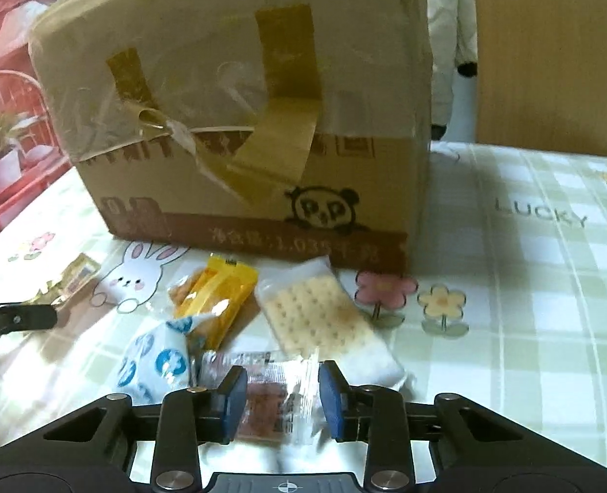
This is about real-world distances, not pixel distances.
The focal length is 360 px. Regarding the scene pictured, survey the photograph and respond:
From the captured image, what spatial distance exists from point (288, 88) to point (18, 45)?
100.9 centimetres

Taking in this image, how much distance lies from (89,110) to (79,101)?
13 millimetres

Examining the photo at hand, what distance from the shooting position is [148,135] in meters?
0.25

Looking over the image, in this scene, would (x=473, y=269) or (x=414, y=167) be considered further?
(x=473, y=269)

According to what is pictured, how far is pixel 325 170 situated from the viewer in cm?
22.0

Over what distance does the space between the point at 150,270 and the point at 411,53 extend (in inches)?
10.55

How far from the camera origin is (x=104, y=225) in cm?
38.8

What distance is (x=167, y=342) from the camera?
0.613 feet

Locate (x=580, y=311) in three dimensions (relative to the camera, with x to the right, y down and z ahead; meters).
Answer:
(0.195, 0.039, 0.199)

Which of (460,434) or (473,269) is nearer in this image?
(460,434)

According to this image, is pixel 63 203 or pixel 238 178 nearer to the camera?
pixel 238 178

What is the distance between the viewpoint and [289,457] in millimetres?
167

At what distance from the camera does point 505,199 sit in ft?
1.01

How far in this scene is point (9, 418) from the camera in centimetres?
20.0

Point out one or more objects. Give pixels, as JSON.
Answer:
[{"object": "small clear packet", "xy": [276, 400]}]

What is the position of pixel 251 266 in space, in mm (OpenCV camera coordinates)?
(-41, 15, 289)

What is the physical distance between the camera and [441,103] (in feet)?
2.45

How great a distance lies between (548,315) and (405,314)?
103 mm
